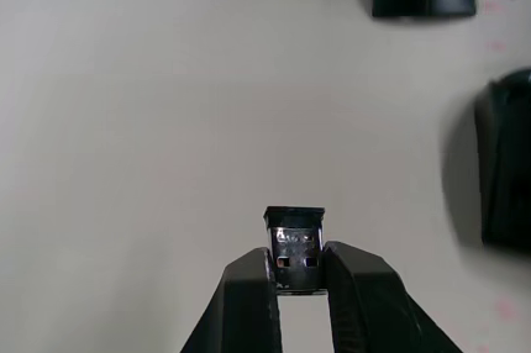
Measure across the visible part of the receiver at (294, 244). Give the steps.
Real size ≈ 1.8 cm
Edge pixels: (294, 206), (294, 293)
Size in pixels = 293 - 206 = 87 px
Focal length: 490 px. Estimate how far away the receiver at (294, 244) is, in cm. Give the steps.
Distance from the camera = focal length × real size / size in pixels = 490 × 1.8 / 87 = 10.1 cm
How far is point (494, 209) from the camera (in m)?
0.190
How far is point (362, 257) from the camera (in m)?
0.087
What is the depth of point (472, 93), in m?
0.232
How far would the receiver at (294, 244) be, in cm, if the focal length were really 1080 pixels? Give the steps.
Distance from the camera = focal length × real size / size in pixels = 1080 × 1.8 / 87 = 22.3 cm
